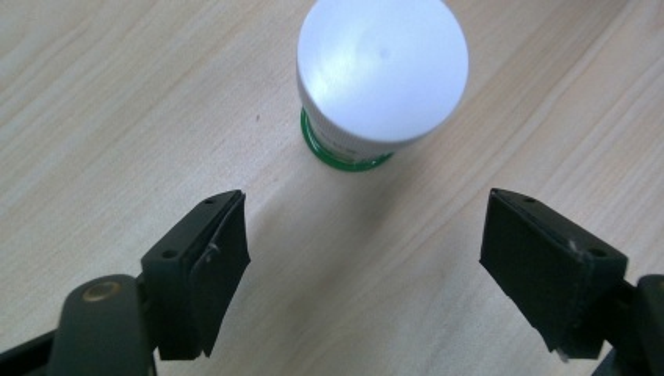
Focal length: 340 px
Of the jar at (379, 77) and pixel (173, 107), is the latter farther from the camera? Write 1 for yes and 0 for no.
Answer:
1
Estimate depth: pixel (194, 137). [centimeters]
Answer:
About 12.5 centimeters.
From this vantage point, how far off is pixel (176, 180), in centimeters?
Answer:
Looks like 12.3 centimeters.
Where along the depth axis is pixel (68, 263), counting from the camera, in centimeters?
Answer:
Roughly 11.8 centimeters from the viewpoint.
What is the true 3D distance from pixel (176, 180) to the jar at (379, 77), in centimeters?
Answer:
Best guess: 8.5 centimeters.
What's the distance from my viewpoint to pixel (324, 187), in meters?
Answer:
Roughly 0.128 meters.
